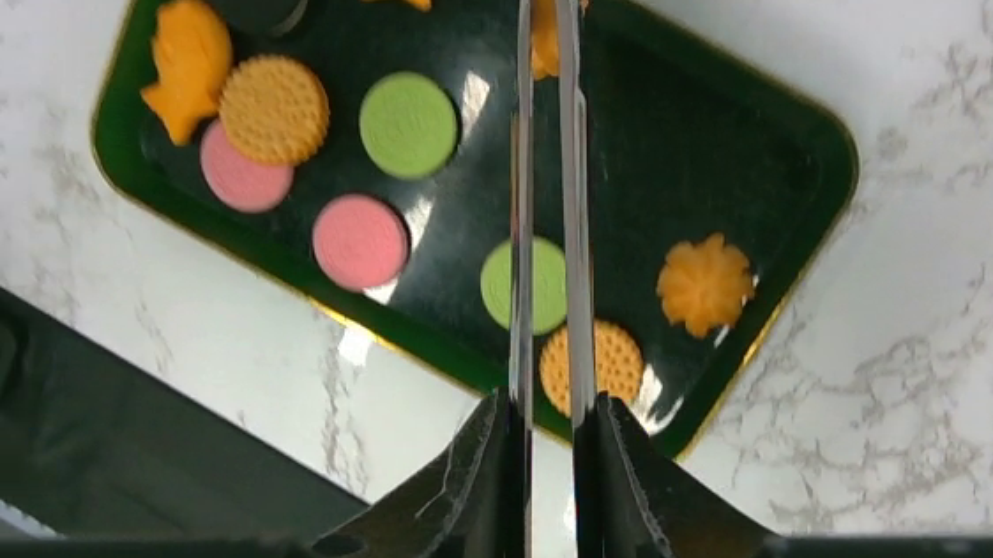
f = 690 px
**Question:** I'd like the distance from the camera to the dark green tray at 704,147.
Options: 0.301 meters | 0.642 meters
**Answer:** 0.301 meters

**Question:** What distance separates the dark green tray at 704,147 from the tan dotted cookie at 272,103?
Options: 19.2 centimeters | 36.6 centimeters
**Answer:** 19.2 centimeters

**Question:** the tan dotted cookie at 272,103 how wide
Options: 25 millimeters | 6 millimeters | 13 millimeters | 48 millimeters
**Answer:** 48 millimeters

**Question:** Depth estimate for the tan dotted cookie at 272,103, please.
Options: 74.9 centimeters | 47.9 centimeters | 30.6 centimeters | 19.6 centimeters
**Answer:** 30.6 centimeters

